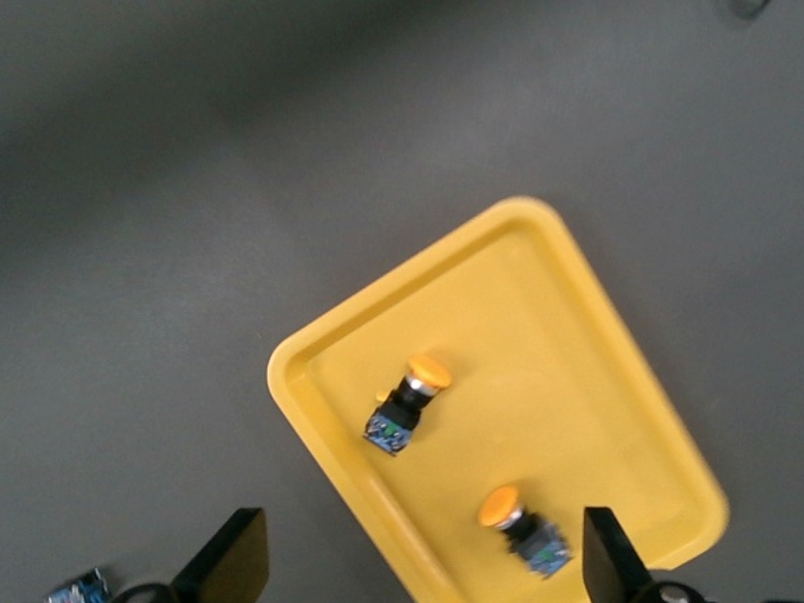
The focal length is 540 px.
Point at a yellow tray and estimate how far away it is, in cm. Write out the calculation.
Position in the image: (555, 410)
Opposite edges: (362, 526), (640, 352)
Size in pixels = sqrt((640 - 362)**2 + (526 - 352)**2) = 328 px
Real size ~ 26.7 cm
Depth = focal length * real size / size in pixels = 540 * 26.7 / 328 = 44.0 cm
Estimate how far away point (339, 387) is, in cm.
45.9
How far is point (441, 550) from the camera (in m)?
0.482
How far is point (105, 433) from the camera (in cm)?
47.6
